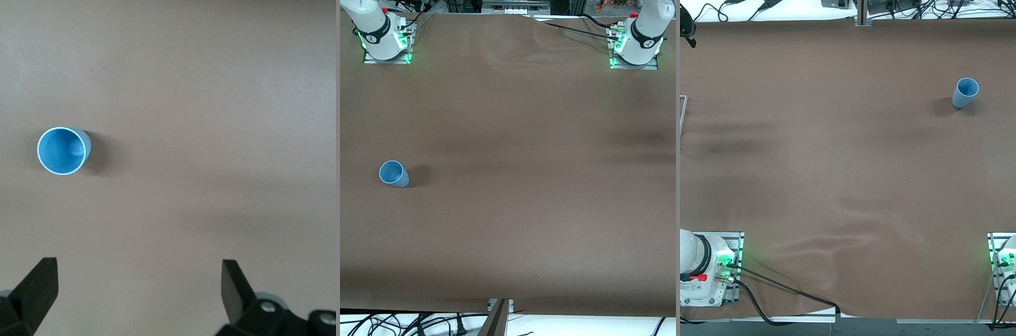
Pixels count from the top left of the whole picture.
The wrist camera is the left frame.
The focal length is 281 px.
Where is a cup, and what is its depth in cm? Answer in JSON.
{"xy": [62, 151], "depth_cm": 52.9}
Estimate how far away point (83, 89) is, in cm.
53.1
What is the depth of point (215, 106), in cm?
54.7
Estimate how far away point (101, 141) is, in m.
0.552
